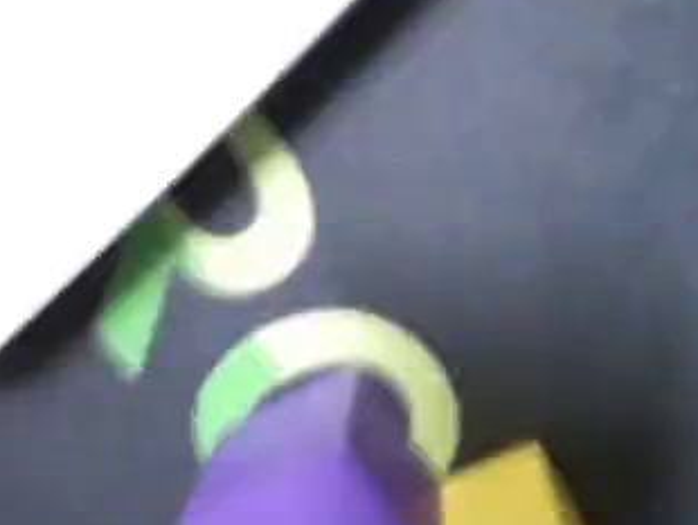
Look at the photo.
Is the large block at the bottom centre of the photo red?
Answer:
No, it's purple.
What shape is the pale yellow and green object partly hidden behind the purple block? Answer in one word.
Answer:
Ring
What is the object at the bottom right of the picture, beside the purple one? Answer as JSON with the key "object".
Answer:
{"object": "yellow block"}
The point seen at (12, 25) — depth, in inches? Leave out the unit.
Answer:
4.5
